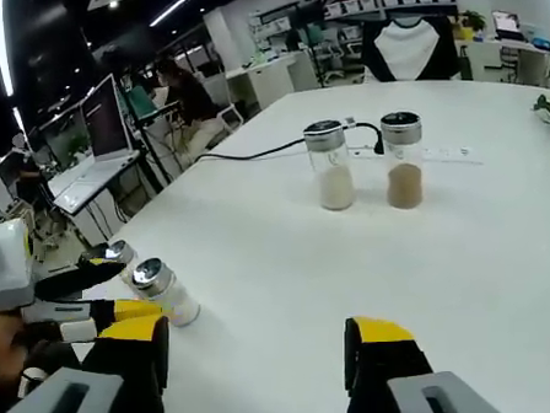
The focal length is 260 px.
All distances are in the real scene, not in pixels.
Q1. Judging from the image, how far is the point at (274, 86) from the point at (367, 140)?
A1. 3.16 meters.

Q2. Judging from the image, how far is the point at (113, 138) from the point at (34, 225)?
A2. 3.35 meters.

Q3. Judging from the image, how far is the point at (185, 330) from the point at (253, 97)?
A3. 3.71 meters.

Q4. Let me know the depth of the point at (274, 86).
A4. 3.29 meters.

